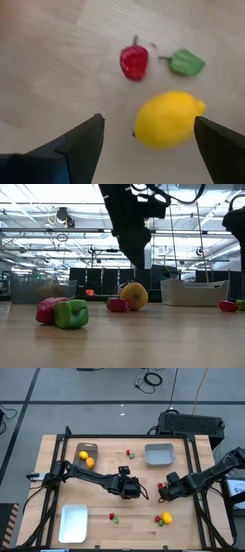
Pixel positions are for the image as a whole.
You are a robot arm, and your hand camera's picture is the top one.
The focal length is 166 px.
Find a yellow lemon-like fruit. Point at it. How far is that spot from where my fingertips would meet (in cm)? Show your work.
Where the fingertips would meet: at (152, 121), depth ≈ 10.9 cm
Yellow lemon-like fruit: at (167, 119), depth ≈ 14.4 cm
Ahead = object depth - fingertip depth = 14.4 - 10.9 = 3.5 cm
Right of the fingertips ≈ 1.7 cm
Down from the fingertips ≈ 0.4 cm
Total distance = √(ahead² + right² + down²) = √(3.5² + 1.7² + 0.4²) = 3.9 cm
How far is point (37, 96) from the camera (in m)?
0.200
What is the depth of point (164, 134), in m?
0.148
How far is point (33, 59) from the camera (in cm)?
19.7
